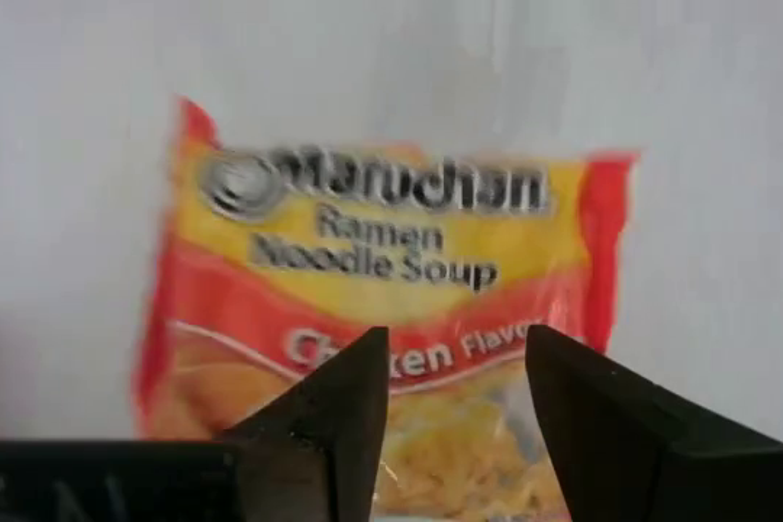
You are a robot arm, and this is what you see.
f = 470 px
Question: Is my end effector aligned on the orange chicken packet at (396, 292) inside 1.3 in? True or false?
Answer: True

Question: How far must the jaws travel forward to reach the level of the orange chicken packet at (396, 292) (inches)?
Answer: Approx. 1.3 in

